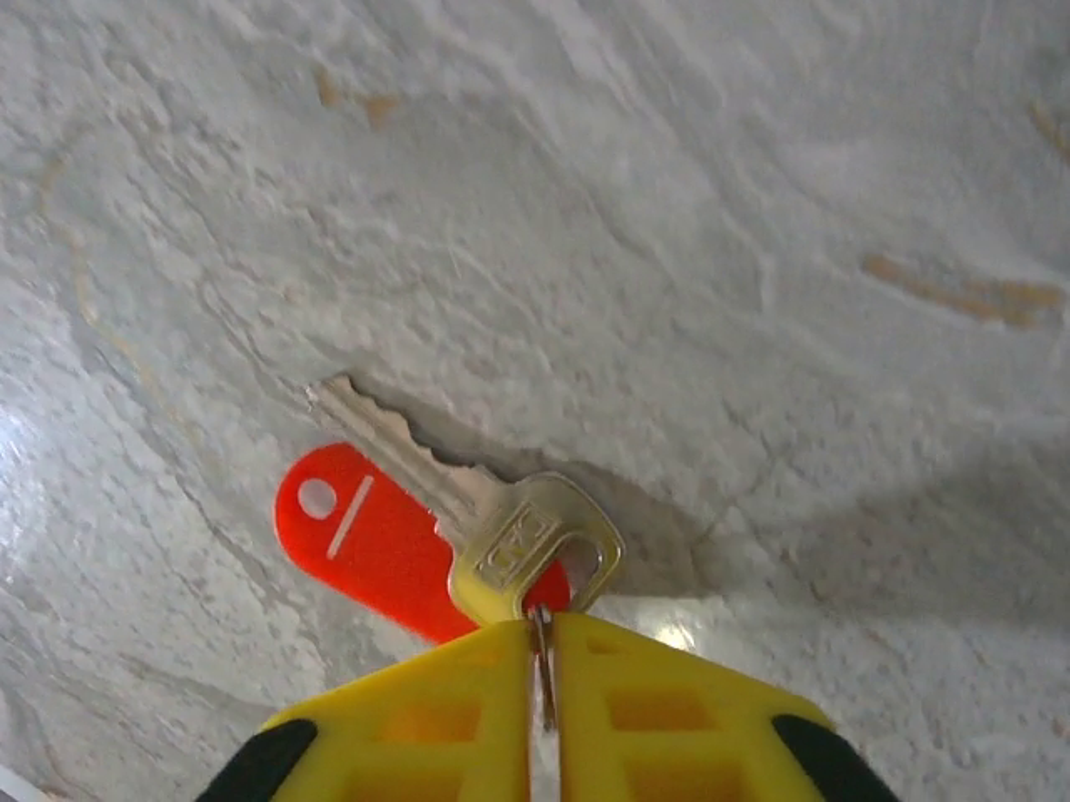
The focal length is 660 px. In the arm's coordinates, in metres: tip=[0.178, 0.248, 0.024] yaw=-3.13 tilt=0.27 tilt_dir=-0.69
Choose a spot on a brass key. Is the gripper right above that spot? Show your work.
Brass key: pixel (522, 542)
Where the gripper would land: (558, 604)
Gap right in the image ≈ -0.004 m
Gap up in the image ≈ 0.013 m
Image right, in the arm's axes = (cos(yaw), sin(yaw)) = (cos(-3.13), sin(-3.13)) = (-1.000, -0.012)
Image up, in the arm's axes = (-sin(yaw), cos(yaw)) = (0.012, -1.000)
Move = gap right · image right + gap up · image up = -0.004 · (-1.000, -0.012) + 0.013 · (0.012, -1.000) = (0.004, -0.013) m
New position = tip + move = (0.178, 0.248) + (0.004, -0.013) = (0.182, 0.235) m
Distance to move = √(0.004² + (-0.013)²) = 0.014 m
Lined up (within 0.02 m)? 0.014 < 0.02, so yes
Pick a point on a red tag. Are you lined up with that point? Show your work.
Red tag: pixel (371, 542)
Where the gripper would land: (558, 604)
Gap right in the image ≈ -0.029 m
Gap up in the image ≈ 0.010 m
Image right, in the arm's axes = (cos(yaw), sin(yaw)) = (cos(-3.13), sin(-3.13)) = (-1.000, -0.012)
Image up, in the arm's axes = (-sin(yaw), cos(yaw)) = (0.012, -1.000)
Move = gap right · image right + gap up · image up = -0.029 · (-1.000, -0.012) + 0.010 · (0.012, -1.000) = (0.029, -0.010) m
New position = tip + move = (0.178, 0.248) + (0.029, -0.010) = (0.207, 0.238) m
Distance to move = √(0.029² + (-0.010)²) = 0.031 m
Lined up (within 0.02 m)? 0.031 ≥ 0.02, so no
